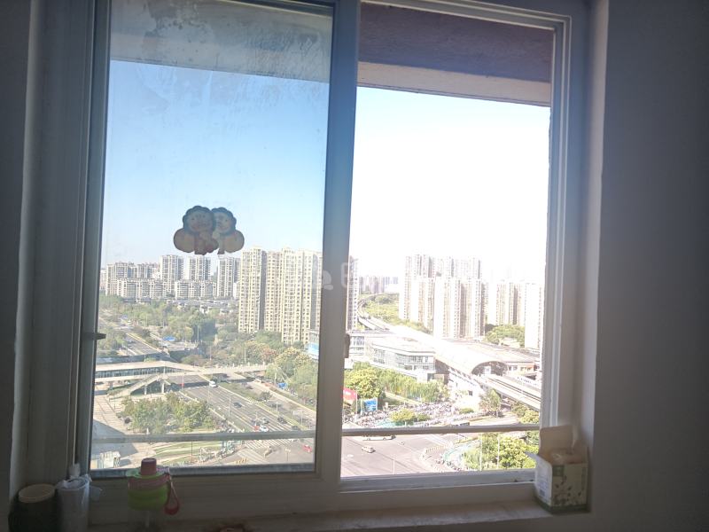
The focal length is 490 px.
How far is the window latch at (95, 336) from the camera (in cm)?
130.0
